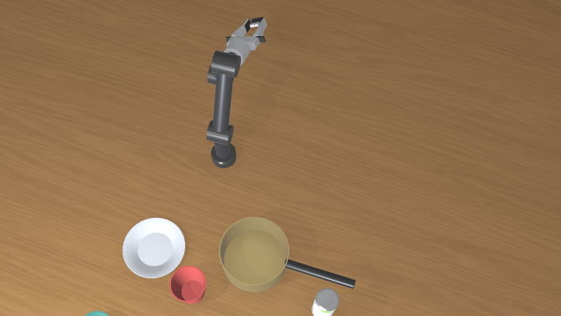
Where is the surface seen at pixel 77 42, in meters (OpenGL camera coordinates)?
(-0.619, 0.352, -1.728)

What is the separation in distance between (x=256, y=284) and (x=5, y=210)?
0.714 meters

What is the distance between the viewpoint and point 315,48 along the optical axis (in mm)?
1734

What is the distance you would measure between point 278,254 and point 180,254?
0.822 ft

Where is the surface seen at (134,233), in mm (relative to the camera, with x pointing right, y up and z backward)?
(-378, -194, -1462)

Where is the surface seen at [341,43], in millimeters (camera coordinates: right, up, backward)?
(186, 347, -1744)

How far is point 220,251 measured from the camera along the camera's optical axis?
4.478 feet

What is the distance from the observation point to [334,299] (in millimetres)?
1285

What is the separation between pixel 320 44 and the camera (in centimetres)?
174.1

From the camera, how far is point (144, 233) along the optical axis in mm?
1471

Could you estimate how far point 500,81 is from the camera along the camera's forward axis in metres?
1.698

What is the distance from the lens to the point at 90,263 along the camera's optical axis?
1.441 m

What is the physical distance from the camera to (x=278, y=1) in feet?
5.929

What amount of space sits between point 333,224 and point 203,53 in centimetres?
65.1

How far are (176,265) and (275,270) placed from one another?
0.821 feet

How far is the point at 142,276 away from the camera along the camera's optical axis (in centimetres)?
141.0
